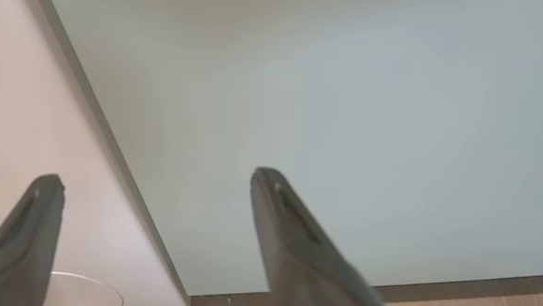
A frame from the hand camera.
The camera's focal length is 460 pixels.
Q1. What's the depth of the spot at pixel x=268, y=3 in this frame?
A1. approximately 20.9 cm

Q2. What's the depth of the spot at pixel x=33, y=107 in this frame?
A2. approximately 23.7 cm

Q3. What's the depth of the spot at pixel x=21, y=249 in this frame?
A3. approximately 7.4 cm

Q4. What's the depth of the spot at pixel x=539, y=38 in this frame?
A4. approximately 24.3 cm

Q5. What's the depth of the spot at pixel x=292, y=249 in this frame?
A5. approximately 8.4 cm

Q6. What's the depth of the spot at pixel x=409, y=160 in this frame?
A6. approximately 30.2 cm

